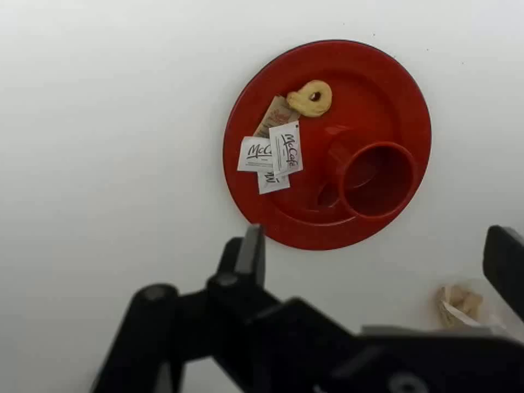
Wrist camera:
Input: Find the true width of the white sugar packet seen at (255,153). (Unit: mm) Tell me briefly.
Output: About 37 mm.
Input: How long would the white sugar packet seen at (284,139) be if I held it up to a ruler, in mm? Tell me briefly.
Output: Probably 61 mm.
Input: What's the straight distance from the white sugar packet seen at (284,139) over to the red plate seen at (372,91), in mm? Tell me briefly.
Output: ~120 mm
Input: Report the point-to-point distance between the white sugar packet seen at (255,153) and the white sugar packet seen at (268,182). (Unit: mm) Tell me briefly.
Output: roughly 42 mm
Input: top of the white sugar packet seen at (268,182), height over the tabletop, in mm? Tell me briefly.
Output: Its top is 16 mm up.
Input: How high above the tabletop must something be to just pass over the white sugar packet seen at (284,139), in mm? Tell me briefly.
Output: Its top is 21 mm up.
